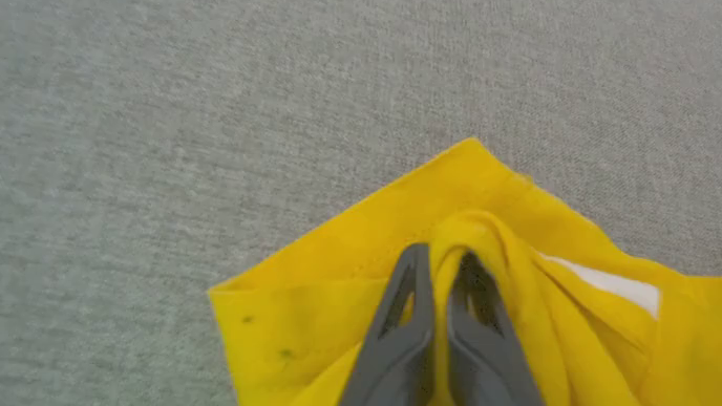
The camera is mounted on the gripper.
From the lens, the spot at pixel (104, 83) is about 133mm away.
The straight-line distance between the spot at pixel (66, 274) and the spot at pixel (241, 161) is 41mm.
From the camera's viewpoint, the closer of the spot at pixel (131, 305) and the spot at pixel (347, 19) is the spot at pixel (131, 305).
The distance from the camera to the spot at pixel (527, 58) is 170mm.
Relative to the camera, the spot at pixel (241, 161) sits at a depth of 129mm.
